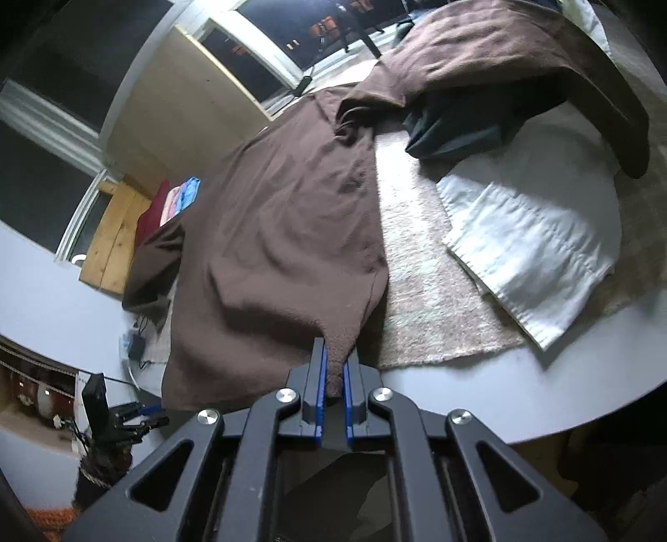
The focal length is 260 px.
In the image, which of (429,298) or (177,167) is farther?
(177,167)

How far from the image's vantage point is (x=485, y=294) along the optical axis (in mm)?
155

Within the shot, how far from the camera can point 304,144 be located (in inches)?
12.69

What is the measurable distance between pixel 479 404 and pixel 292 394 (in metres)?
0.13

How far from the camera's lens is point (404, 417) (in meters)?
0.07

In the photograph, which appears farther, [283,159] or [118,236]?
[118,236]

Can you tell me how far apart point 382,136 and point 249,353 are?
10.67 inches

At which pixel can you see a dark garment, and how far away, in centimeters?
(454, 125), 16.5 centimeters

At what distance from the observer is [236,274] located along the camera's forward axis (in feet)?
0.97

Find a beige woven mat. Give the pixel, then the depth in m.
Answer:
(420,271), 0.189 m

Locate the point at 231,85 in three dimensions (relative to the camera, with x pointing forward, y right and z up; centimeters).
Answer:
(46.5, -24.8, 48.0)

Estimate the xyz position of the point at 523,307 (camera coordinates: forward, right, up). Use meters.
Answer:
(0.129, 0.123, -0.019)

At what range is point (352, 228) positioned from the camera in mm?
223

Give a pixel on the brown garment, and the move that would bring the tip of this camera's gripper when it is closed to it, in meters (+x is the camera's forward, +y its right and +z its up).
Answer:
[284,234], offset (0.145, -0.053, 0.085)

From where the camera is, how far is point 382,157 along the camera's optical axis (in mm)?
241

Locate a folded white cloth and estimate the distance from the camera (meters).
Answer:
[529, 246], 0.125 meters

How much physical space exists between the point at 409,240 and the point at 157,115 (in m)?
0.79

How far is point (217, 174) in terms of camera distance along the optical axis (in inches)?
18.54

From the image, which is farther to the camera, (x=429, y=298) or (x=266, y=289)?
(x=266, y=289)

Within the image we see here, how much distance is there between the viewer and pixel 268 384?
20.3cm

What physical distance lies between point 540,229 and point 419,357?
124 mm
